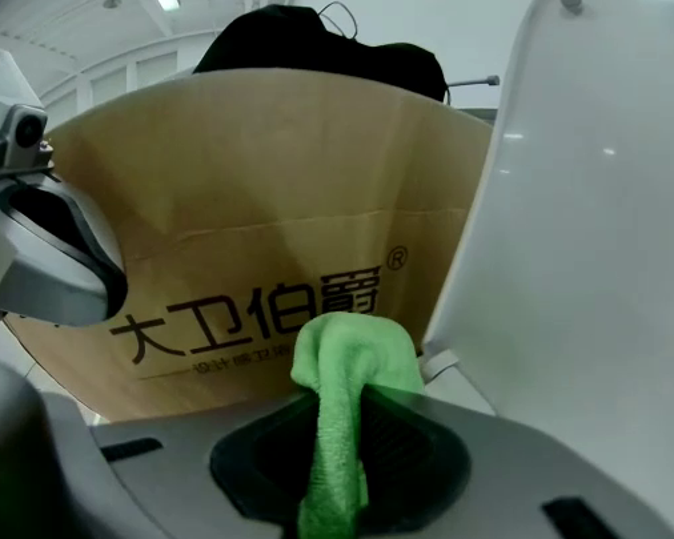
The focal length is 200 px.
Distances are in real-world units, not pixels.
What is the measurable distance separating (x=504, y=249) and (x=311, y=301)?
0.643ft

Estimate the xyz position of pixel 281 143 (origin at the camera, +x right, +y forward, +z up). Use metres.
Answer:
(-0.044, 0.146, 0.101)

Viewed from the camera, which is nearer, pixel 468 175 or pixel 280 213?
pixel 280 213

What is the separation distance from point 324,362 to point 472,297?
118mm

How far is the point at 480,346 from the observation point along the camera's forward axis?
12.7cm

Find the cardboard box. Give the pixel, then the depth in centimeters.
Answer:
(261, 246), 18.6 centimeters

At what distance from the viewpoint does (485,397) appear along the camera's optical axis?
0.119m

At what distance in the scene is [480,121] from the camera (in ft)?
0.610

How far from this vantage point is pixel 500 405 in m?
0.106

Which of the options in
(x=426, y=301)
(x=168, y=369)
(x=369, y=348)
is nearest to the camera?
(x=369, y=348)

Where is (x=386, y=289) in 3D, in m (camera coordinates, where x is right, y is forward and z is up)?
(0.069, 0.272, -0.027)

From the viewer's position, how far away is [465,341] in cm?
14.0

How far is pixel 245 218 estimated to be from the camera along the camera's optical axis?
0.550ft

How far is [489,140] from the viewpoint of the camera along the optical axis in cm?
20.3

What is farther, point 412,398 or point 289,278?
point 289,278

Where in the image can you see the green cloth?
[340,405]

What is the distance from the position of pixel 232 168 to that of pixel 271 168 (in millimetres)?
31

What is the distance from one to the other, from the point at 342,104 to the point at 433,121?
0.100 m

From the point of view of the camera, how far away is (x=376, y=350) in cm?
10.0
